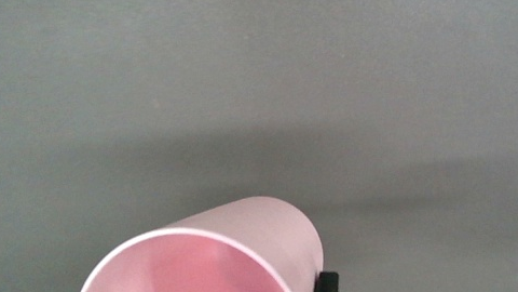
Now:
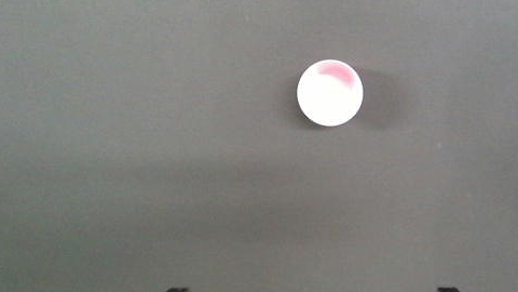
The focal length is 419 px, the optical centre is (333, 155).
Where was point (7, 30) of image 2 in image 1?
out of view
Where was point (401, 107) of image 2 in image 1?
[455, 222]
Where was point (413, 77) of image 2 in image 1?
[472, 169]
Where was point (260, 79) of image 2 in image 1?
[199, 202]
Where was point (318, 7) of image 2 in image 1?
[285, 66]
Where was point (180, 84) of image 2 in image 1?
[64, 224]
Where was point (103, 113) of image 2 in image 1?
out of view
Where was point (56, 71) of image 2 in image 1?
out of view
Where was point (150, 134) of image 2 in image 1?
out of view
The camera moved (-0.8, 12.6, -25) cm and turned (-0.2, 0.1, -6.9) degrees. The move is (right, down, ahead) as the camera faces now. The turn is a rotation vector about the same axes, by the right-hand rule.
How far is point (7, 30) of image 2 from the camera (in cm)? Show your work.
In image 1: out of view, so can't triangulate
Depth ~ 57.6 cm
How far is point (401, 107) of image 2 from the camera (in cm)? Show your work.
In image 1: (455, 222)
Lens distortion: small
With the camera's turn undone = (455, 222) rotated by (0.2, -0.1, 6.9) degrees = (445, 235)
Parallax in y = 235 - 107 = 128 px
Pixels from centre = 235 - 155 = 80 px
Depth = (focal length * move down - pixels from centre * move ahead) / parallax = (419 * 12.6 - 80 * (-25)) / 128 = (5279.4 - (-2000)) / 128 = 7279.4 / 128 = 56.9 cm
